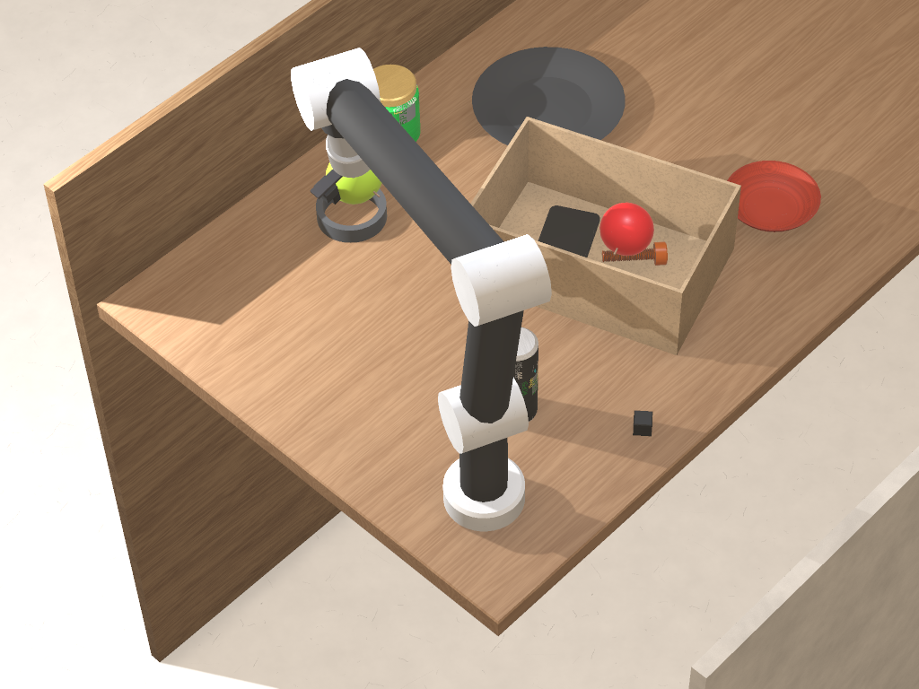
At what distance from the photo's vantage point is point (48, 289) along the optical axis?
4.141m

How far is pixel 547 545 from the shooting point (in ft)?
8.786

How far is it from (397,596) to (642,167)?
1.058m

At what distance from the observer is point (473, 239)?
234.5 cm

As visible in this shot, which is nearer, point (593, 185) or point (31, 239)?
point (593, 185)

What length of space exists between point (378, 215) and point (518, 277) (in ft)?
2.335

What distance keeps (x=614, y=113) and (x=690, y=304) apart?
0.395 metres

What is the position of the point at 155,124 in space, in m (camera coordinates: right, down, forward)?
(-0.385, -0.279, 2.864)

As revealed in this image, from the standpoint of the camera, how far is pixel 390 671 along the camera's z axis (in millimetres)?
3611

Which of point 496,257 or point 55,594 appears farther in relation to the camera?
point 55,594

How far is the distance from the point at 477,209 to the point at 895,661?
775mm

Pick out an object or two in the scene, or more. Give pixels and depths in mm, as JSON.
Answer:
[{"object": "bolt", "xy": [647, 254], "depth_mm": 2940}, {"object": "block", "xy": [643, 422], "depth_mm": 2763}]

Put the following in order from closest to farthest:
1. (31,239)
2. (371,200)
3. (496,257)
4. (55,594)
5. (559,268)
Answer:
(496,257) < (559,268) < (371,200) < (55,594) < (31,239)

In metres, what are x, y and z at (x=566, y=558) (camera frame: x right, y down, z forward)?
(0.126, 0.252, 2.665)

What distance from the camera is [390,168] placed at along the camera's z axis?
245.2 centimetres

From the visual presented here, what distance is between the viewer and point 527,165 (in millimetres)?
3025

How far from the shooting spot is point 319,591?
3.710 metres

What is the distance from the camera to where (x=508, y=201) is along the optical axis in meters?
3.000
